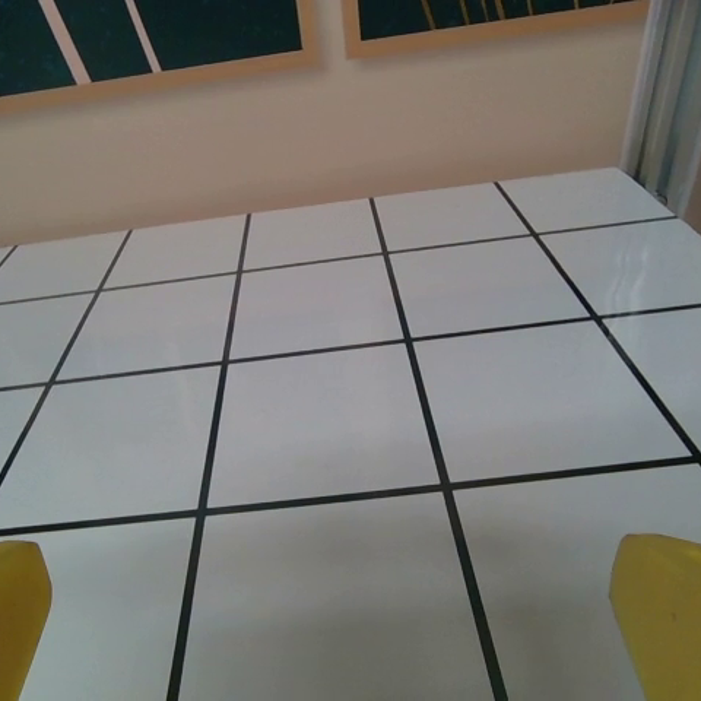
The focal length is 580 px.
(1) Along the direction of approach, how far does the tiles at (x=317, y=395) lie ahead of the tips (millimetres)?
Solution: ~178 millimetres
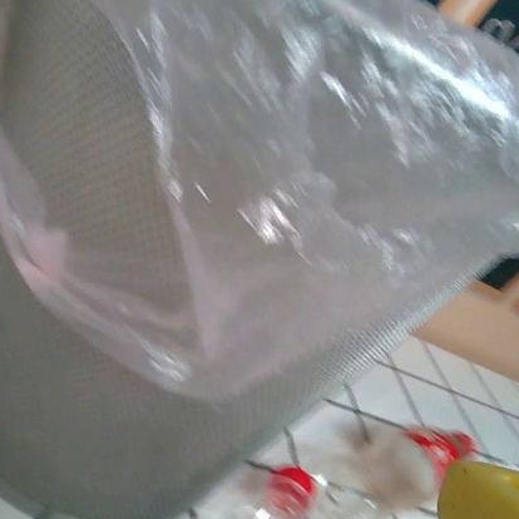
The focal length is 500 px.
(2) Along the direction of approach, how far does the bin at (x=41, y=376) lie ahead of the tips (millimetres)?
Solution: ~117 millimetres
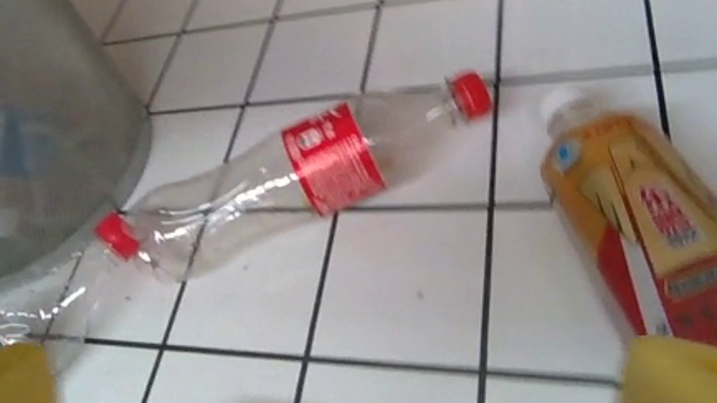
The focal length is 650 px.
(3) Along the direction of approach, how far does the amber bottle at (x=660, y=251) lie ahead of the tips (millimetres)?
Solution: ~156 millimetres
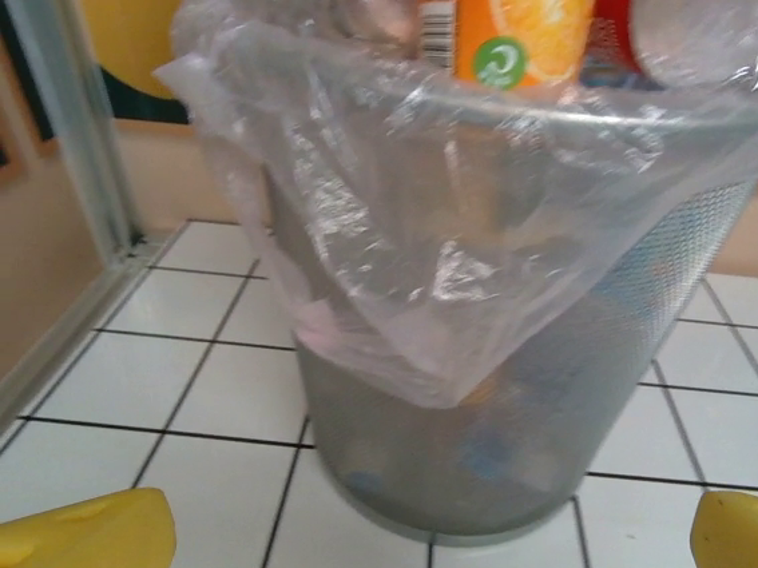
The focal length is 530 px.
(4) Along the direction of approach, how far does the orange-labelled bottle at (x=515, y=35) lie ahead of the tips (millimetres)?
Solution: ~114 millimetres
